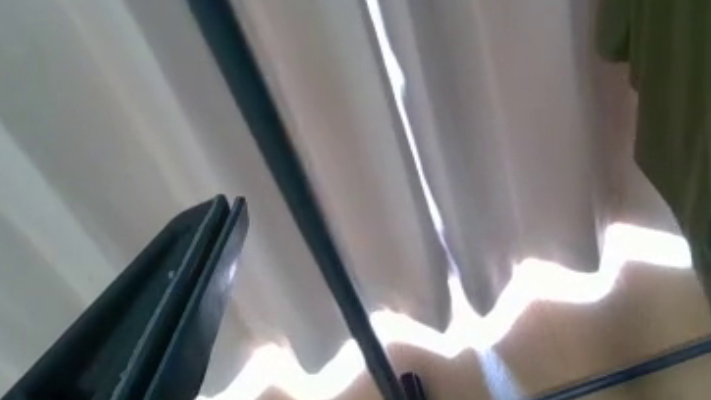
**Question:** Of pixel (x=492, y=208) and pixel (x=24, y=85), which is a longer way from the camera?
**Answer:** pixel (x=492, y=208)

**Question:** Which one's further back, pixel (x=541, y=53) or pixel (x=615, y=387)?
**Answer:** pixel (x=615, y=387)

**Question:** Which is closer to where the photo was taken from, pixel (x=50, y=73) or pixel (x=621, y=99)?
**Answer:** pixel (x=50, y=73)

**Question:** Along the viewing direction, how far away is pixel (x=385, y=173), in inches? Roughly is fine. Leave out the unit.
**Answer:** 28

